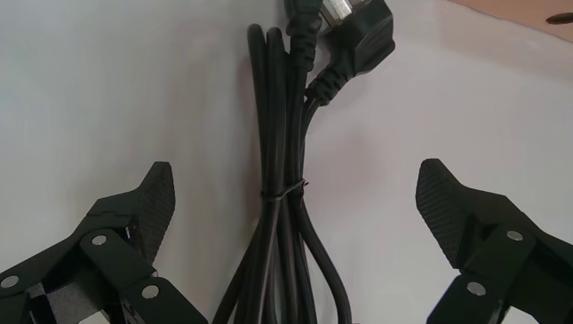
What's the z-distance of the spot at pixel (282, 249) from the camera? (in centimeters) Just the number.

16.9

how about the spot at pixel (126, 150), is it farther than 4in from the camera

yes

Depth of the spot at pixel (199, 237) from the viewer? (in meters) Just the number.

0.187

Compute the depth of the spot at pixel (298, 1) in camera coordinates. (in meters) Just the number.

0.172

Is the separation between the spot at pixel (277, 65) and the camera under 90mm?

no

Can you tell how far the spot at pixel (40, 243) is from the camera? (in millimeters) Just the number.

157

